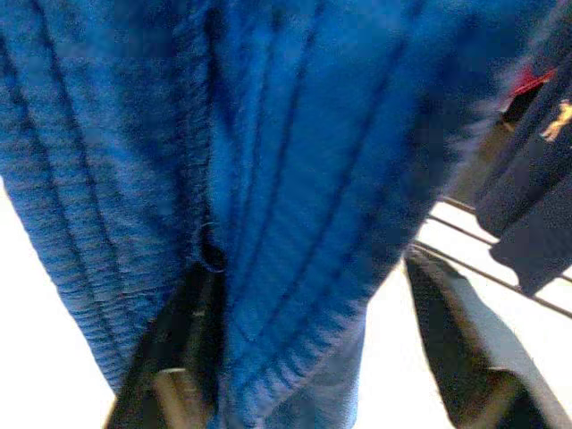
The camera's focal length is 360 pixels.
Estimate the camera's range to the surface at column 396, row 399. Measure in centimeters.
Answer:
Roughly 79 cm from the viewpoint.
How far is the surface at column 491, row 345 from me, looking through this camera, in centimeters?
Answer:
Roughly 7 cm.
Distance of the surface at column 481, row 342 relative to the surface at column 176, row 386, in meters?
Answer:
~0.06 m
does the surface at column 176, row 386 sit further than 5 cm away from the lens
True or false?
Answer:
True
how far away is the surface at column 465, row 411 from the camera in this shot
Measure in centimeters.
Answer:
Roughly 7 cm from the viewpoint.
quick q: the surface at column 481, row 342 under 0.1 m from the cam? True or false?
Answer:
True
